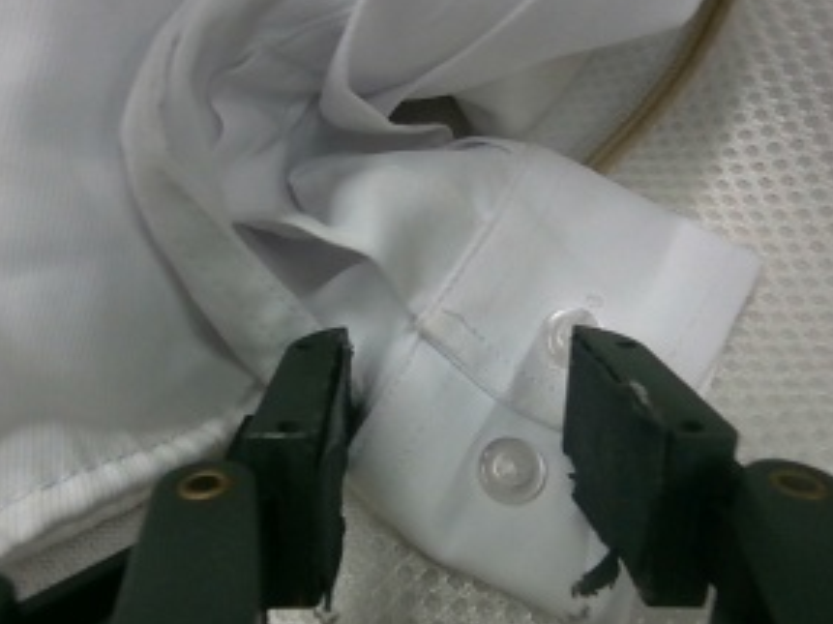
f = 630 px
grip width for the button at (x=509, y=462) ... 1.0 centimeters
